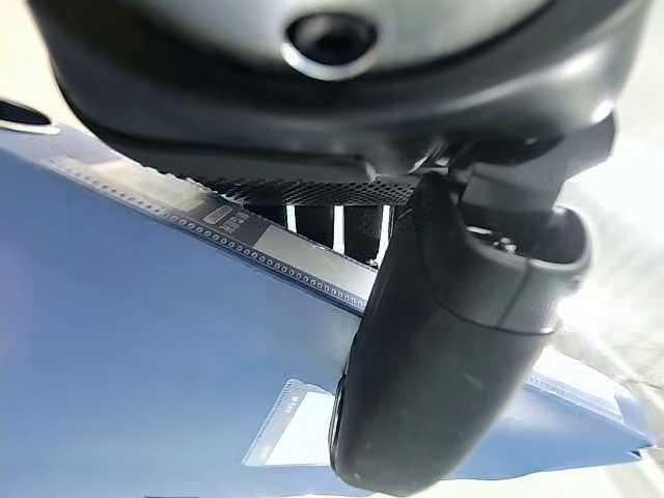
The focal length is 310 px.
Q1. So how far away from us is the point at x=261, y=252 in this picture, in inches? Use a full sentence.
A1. The range from the camera to the point at x=261, y=252 is 4 in.

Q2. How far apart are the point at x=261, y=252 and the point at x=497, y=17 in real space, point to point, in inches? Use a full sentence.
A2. The direct distance between the point at x=261, y=252 and the point at x=497, y=17 works out to 3 in.

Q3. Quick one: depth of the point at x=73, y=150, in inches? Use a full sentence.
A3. In this image, the depth of the point at x=73, y=150 is roughly 3 in.

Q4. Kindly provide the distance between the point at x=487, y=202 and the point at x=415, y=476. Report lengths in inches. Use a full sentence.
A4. Going straight from the point at x=487, y=202 to the point at x=415, y=476 covers 3 in.

